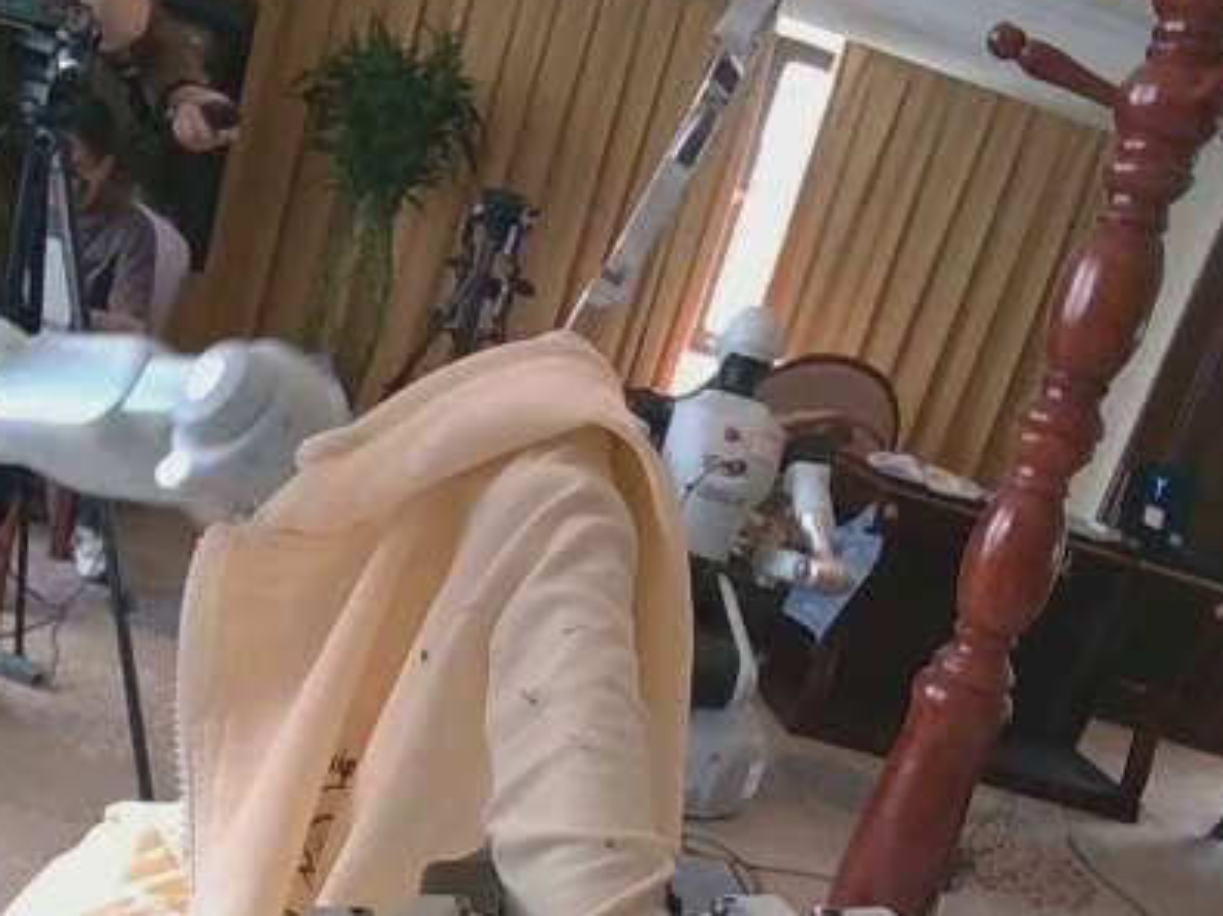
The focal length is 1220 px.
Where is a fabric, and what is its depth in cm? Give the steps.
Pixel: (948, 196)
Endpoints: (886, 376), (981, 91)
Span in pixels = sqrt((981 - 886)^2 + (376 - 91)^2) = 300 px
Physical span ≈ 119.1 cm
Distance from the camera = focal length * physical span / span in pixels = 1220 * 119.1 / 300 = 484.3 cm
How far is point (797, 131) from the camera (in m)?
4.904
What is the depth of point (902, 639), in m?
3.645
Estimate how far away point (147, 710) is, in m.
2.474
